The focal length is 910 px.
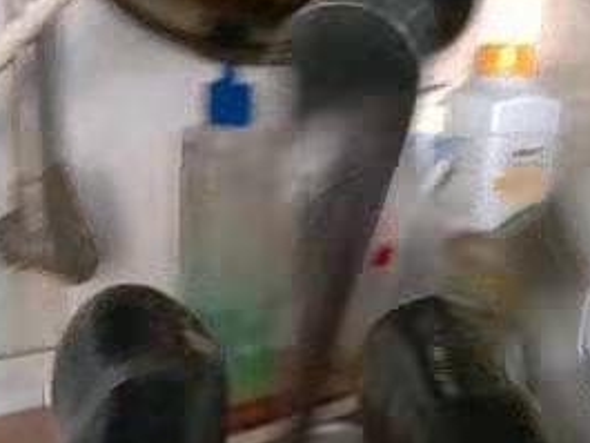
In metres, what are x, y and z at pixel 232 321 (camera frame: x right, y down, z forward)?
(-0.040, 0.063, 0.564)

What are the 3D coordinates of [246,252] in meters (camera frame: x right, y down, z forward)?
(-0.031, 0.020, 0.564)

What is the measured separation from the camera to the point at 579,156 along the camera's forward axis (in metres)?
0.774

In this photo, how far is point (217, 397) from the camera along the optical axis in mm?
83

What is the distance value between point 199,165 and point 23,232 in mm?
117

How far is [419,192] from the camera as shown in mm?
599

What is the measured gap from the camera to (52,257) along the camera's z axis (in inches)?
18.29

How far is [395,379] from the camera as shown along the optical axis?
0.281 ft

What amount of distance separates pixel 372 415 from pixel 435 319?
0.012 m

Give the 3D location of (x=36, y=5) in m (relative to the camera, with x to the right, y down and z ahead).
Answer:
(-0.118, -0.098, 0.412)

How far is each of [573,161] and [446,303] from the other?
0.721m

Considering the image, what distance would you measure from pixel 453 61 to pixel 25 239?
39.6 cm

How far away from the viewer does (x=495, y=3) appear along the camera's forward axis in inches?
29.78

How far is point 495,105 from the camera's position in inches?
27.11

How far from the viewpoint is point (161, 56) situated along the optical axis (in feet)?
1.852

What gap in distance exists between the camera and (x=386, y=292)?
0.618m

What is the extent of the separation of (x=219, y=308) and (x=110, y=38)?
17.5cm
